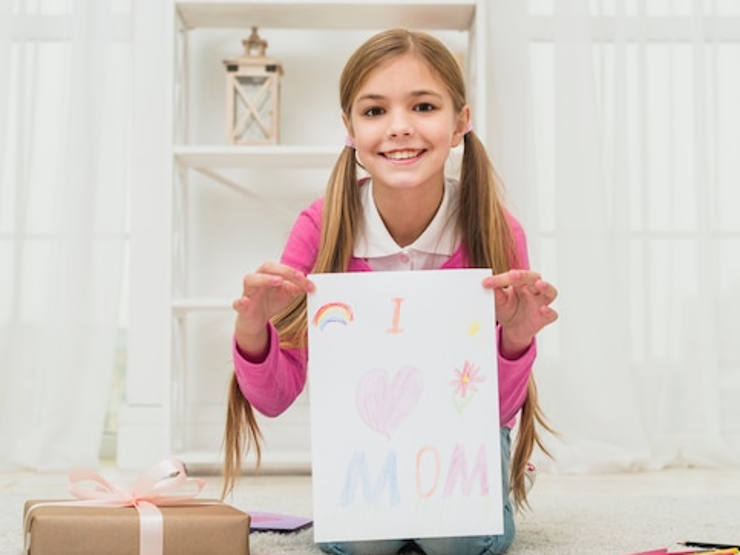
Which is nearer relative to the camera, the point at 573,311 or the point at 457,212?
the point at 457,212

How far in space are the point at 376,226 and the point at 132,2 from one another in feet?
4.44

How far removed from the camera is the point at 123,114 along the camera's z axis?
2.58 m

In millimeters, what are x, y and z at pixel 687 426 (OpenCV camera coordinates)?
(703, 331, 2545)

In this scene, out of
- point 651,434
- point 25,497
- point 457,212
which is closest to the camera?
point 457,212

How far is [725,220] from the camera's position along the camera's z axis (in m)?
2.61

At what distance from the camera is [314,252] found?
153cm

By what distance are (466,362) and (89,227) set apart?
1.49 meters

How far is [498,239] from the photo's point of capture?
1.46 meters

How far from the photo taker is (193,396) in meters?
2.64

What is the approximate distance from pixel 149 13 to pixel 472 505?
169 centimetres

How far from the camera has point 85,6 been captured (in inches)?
101

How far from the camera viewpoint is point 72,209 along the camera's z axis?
2.55 meters

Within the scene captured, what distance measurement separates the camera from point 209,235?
8.76ft

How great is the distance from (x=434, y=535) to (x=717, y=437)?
1.43 metres

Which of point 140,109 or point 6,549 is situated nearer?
point 6,549

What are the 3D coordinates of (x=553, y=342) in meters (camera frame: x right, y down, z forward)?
(0.41, 0.14, 2.54)

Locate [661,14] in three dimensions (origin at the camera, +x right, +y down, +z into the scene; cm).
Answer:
(66, -60, 260)

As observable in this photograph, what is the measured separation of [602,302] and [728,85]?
1.93ft

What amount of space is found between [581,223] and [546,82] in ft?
1.10

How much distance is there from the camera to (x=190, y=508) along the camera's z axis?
131 centimetres

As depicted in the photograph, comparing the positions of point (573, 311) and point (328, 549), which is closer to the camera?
point (328, 549)

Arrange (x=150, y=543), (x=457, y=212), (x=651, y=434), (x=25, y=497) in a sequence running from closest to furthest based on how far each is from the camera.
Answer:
(x=150, y=543) < (x=457, y=212) < (x=25, y=497) < (x=651, y=434)
